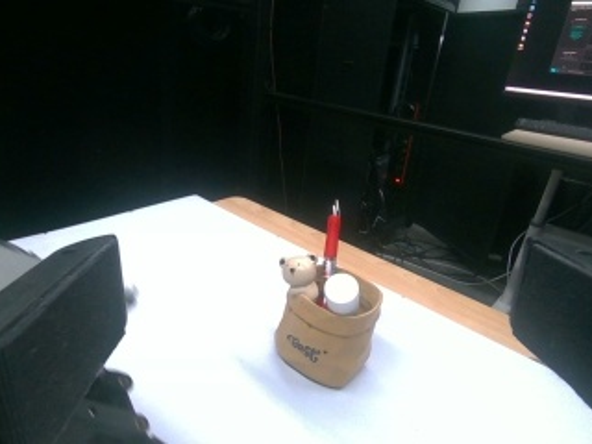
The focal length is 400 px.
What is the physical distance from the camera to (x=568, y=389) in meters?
0.374

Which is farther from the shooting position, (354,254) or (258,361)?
(354,254)

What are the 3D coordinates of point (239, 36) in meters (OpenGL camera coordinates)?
(-0.208, 0.681, -1.458)

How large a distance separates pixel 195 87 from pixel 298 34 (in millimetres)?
413

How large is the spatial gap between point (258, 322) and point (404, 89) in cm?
192.9

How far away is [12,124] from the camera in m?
1.013

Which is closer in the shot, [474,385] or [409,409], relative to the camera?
[409,409]

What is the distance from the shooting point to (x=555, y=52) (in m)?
1.379

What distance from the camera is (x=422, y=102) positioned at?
6.715 feet

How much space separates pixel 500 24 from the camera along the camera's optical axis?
1722 millimetres

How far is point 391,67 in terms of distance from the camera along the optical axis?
202.0cm

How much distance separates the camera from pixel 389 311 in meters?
0.454

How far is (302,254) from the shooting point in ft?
1.814

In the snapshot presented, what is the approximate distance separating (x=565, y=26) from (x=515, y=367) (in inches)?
55.07

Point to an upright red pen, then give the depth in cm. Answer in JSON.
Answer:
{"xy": [332, 239], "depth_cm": 36.1}

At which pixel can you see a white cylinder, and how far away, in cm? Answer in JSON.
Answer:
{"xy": [343, 295], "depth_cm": 29.5}

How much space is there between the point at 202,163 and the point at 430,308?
119.1cm

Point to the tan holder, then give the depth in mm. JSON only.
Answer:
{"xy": [328, 335], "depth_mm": 315}

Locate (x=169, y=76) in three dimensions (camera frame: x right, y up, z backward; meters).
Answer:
(-0.421, 0.482, -1.308)

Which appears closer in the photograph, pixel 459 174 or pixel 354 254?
pixel 354 254
